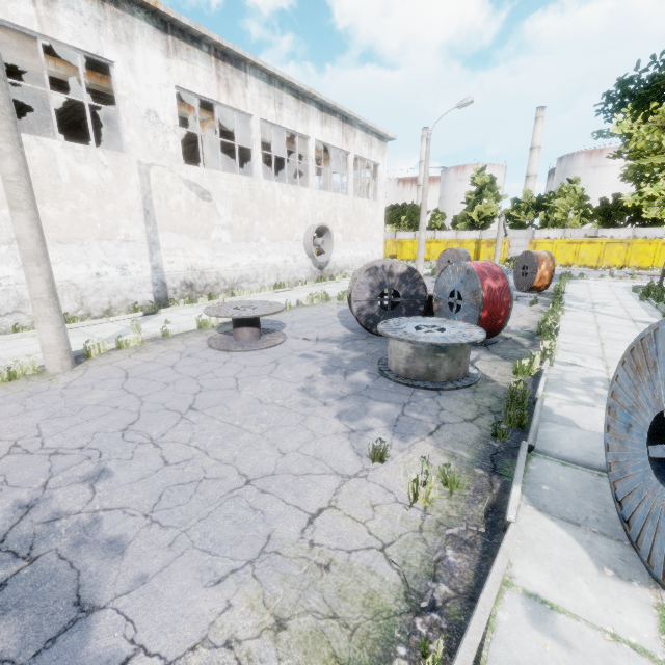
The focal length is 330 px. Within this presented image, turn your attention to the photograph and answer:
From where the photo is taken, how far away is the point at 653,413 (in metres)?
2.82

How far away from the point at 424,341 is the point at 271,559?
4103mm

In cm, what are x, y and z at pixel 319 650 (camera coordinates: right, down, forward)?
(-9, 210, 220)

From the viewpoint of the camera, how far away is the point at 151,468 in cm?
395

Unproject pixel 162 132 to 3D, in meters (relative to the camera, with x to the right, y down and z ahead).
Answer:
(-6.12, -7.21, 11.98)

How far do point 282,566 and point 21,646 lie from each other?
5.74 feet

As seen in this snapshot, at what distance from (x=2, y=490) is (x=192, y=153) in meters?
28.7

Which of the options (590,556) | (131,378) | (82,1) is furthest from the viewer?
(82,1)

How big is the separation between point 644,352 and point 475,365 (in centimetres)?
423

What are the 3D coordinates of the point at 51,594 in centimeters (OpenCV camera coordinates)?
(-215, 201, 254)

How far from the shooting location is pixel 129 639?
2258 mm

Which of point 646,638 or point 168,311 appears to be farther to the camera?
point 168,311

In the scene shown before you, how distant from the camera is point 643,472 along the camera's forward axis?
2.89 m

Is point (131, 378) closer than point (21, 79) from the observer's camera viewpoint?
Yes

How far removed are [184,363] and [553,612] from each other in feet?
23.1

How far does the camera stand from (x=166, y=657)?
216cm

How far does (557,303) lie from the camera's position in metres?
13.0

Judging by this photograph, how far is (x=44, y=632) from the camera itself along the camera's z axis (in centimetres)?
230

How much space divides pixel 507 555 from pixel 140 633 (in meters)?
2.79

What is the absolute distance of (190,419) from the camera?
5.03m

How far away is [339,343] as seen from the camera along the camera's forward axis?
28.5ft

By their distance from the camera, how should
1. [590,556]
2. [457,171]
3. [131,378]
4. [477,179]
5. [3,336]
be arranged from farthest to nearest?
[457,171] → [477,179] → [3,336] → [131,378] → [590,556]

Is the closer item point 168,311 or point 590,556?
point 590,556
